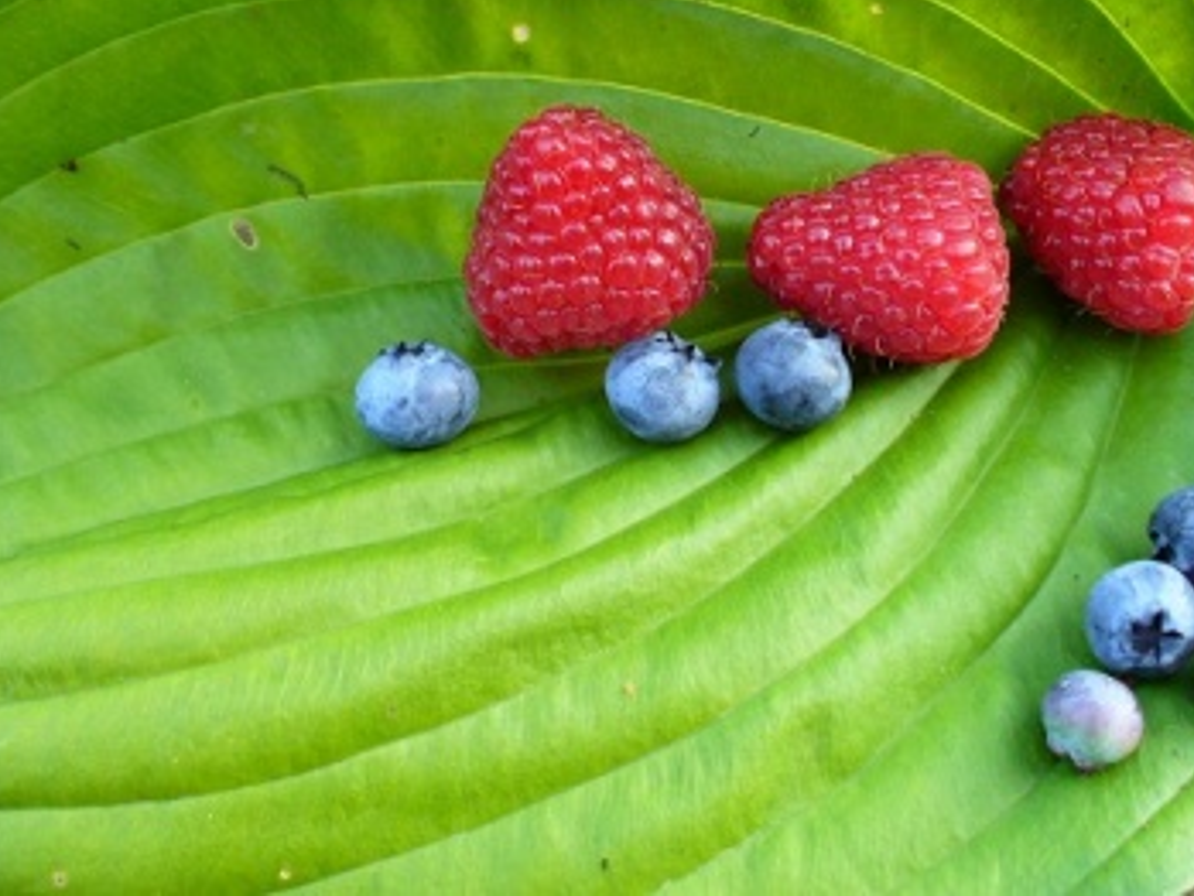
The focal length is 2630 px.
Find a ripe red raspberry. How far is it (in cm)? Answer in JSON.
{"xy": [891, 258], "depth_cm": 23.5}
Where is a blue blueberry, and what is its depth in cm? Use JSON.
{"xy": [415, 394], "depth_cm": 23.8}
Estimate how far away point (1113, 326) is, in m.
0.250
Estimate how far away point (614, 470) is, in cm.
24.0
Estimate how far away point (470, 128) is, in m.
0.254
